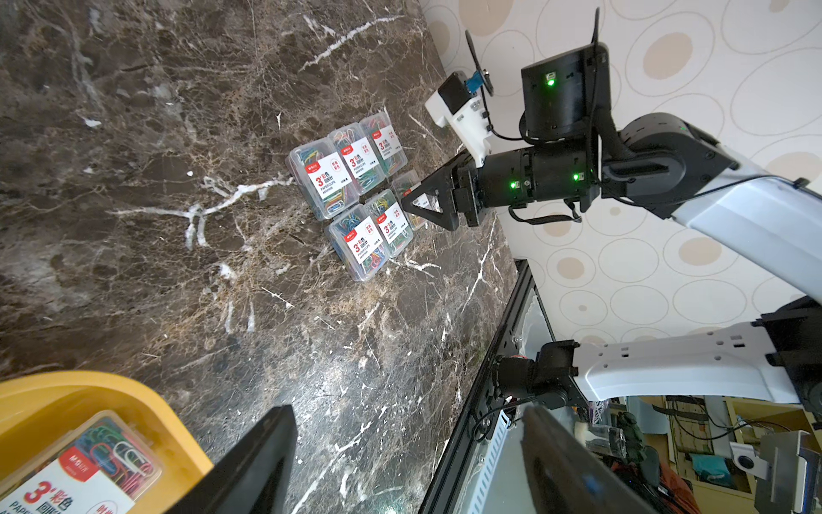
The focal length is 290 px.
what is distance of the case seen at column 375, row 124 to the camera
Give it in mm.
Answer:
359 mm.
how far is the marble away from the gripper tips
Give it in mm.
Answer:
208 mm.
How far sideways must you move the gripper to be aligned with the storage box seen at column 318, row 168, in mm?
Answer:
Left by 88 mm.
Distance and direction, both horizontal and vertical, from the gripper's aim to the case seen at column 375, row 124, in mm?
Answer:
Left by 40 mm, up by 64 mm.
How much more forward travel do the fingers need to be level with the storage box seen at column 318, row 168, in mm?
Answer:
230 mm.
